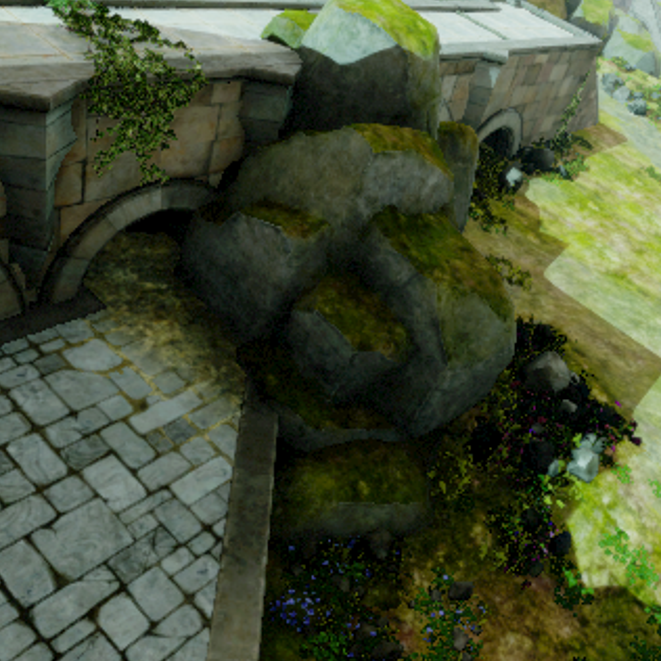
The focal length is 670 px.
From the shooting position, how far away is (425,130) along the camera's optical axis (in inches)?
591

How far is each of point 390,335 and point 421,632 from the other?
17.8ft

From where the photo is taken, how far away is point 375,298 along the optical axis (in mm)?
14000

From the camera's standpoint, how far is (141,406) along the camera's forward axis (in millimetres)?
13596

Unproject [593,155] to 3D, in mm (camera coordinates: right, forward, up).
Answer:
(12303, 29133, 8217)

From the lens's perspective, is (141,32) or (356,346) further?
(141,32)

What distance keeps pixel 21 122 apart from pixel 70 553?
6.75 meters

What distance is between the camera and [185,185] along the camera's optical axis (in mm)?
15165

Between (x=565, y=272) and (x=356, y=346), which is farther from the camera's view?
(x=565, y=272)

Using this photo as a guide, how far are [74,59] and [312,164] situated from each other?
15.2ft

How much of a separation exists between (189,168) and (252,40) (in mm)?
3690

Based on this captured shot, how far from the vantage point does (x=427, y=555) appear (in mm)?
13544

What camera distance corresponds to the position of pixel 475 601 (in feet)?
42.5

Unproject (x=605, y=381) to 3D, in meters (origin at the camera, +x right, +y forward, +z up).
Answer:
(7.26, 16.73, -1.34)

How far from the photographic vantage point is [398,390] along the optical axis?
14.2 meters

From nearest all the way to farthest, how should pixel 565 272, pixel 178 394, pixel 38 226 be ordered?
pixel 38 226 < pixel 178 394 < pixel 565 272

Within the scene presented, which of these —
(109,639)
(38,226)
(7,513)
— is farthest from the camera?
(38,226)

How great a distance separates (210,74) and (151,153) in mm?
1985

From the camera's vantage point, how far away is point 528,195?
24156mm

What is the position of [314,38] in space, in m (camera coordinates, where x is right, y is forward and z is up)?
(-0.28, 14.96, 6.61)

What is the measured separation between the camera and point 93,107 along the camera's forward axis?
1250 centimetres

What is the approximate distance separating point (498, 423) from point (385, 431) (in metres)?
2.68

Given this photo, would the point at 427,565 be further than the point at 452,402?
No
